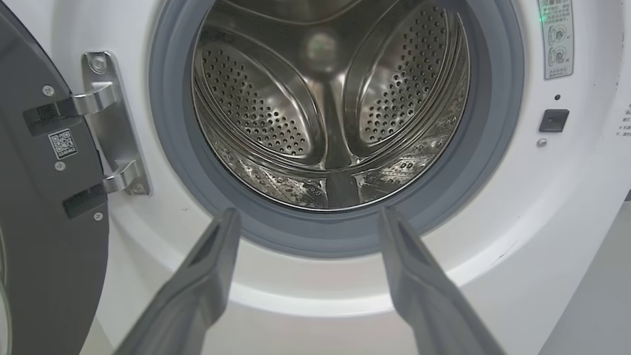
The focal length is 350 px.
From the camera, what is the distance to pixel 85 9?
0.287 meters

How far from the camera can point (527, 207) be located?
38.0cm

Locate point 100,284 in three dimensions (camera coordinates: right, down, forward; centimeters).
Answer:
(-20.6, 10.2, 32.8)

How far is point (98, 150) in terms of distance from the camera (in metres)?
0.339

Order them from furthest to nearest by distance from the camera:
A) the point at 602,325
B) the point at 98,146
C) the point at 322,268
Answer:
the point at 602,325
the point at 322,268
the point at 98,146

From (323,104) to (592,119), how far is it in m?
0.483

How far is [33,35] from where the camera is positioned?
0.278 metres

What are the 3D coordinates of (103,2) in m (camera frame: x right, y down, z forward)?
(-0.173, -0.142, 0.287)

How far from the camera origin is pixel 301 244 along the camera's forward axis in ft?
1.332

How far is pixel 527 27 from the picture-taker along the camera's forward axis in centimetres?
29.5

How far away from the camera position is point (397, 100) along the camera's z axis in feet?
2.411

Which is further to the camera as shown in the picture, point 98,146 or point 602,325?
point 602,325

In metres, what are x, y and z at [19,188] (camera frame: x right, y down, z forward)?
(-0.219, 0.008, 0.253)

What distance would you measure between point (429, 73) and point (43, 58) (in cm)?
63.9

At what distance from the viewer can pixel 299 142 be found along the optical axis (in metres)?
0.772

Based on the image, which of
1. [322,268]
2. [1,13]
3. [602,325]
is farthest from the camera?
[602,325]

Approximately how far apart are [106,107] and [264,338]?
1.098 ft

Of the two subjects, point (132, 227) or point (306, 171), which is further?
point (306, 171)

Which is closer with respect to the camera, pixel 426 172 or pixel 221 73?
pixel 426 172

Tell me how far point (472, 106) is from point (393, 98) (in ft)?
1.235

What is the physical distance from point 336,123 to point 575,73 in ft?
1.568

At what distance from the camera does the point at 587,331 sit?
66.4cm

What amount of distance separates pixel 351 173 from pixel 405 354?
0.387m
